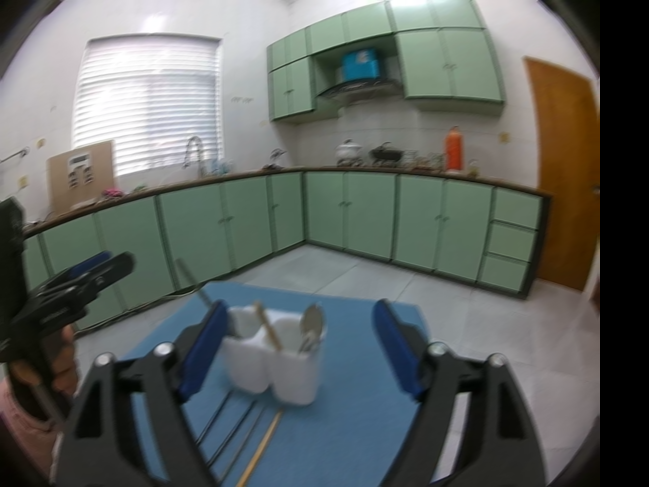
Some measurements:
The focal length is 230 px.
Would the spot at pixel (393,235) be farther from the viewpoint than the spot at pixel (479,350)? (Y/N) Y.
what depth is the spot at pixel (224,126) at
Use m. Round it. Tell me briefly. 1.9 meters.
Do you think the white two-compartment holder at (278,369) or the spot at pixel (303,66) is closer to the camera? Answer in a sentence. The nearer one is the white two-compartment holder at (278,369).
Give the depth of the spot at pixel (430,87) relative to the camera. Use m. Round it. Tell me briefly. Around 1.2 meters.
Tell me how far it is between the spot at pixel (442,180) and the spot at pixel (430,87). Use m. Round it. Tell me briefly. About 0.7 meters, straight-line.
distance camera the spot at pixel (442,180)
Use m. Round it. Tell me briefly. Estimated at 1.3 meters.
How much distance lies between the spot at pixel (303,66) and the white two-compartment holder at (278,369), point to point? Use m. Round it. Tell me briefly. Around 2.5 meters.
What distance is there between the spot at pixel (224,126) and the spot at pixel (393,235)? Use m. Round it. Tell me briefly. approx 1.8 meters
